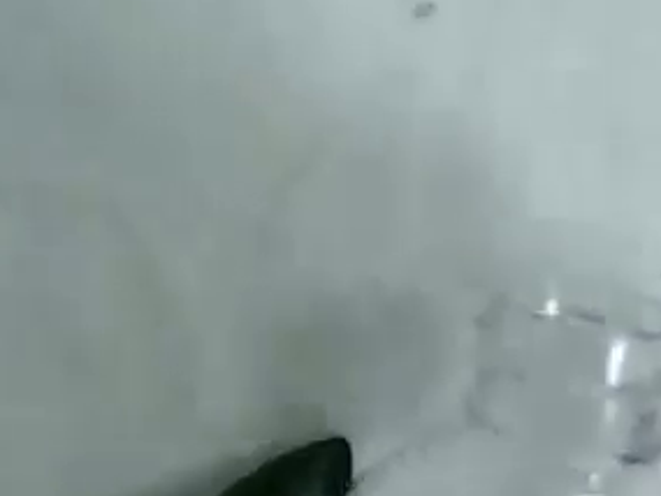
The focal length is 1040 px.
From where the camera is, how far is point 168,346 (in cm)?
11.7

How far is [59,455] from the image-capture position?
4.62 inches

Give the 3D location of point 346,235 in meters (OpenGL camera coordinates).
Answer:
(0.002, 0.001, -0.119)

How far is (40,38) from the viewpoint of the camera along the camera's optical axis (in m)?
0.110

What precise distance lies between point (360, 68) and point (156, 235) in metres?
0.028

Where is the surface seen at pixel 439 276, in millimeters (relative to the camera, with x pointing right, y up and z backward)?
(13, -3, -121)

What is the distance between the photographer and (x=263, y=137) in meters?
0.115

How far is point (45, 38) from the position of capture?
0.363 ft

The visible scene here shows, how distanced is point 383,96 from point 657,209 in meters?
0.036

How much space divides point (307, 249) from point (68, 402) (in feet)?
0.100

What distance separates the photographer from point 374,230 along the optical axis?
0.390ft

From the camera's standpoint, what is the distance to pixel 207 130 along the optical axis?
0.375ft

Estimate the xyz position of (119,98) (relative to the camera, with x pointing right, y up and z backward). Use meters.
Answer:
(-0.021, 0.015, -0.112)

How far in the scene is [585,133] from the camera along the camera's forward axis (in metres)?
0.121

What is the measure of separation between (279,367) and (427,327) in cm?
1.8

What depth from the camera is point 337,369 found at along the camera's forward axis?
0.397 ft

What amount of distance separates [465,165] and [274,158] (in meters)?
0.021
